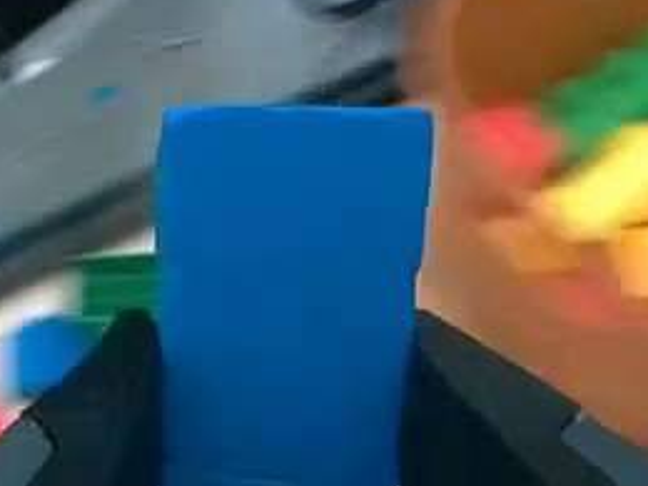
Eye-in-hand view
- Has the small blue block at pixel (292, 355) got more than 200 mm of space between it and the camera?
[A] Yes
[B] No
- [B] No
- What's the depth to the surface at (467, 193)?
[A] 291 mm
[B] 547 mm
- [A] 291 mm
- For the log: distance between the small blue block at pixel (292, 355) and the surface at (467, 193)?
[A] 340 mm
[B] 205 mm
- [B] 205 mm
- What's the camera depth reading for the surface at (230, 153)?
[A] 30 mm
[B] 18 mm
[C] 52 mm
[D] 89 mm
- [D] 89 mm
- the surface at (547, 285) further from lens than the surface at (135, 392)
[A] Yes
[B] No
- [A] Yes
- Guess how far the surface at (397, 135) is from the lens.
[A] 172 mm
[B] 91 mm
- [B] 91 mm
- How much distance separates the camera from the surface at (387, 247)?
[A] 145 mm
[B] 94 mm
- [B] 94 mm
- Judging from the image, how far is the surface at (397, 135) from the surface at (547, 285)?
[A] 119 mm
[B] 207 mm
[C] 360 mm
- [B] 207 mm
